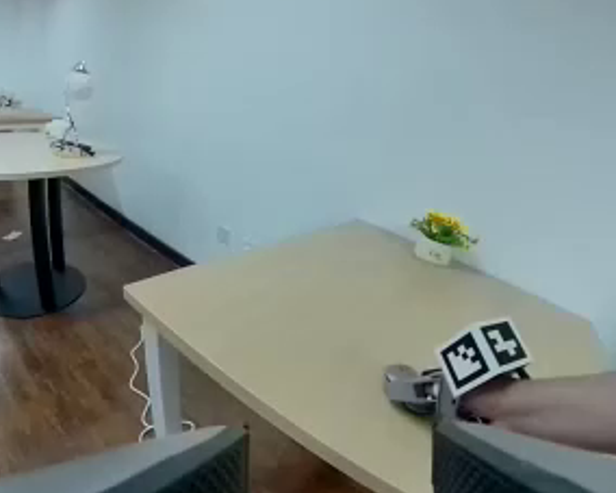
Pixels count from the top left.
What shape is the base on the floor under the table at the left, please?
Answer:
The base is round and flat, like a disc.
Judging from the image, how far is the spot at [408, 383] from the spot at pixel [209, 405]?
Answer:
It's about 113.1 centimeters.
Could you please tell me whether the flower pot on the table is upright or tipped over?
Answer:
The flower pot is standing upright.
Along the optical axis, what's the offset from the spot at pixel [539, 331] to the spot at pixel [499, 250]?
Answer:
It's 32.6 centimeters farther away.
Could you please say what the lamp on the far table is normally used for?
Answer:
Giving light.
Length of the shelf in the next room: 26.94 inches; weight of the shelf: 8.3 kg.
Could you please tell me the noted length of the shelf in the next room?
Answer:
26.94 inches.
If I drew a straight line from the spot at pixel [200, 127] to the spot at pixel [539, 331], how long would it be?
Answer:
The distance is about 196.6 centimeters.
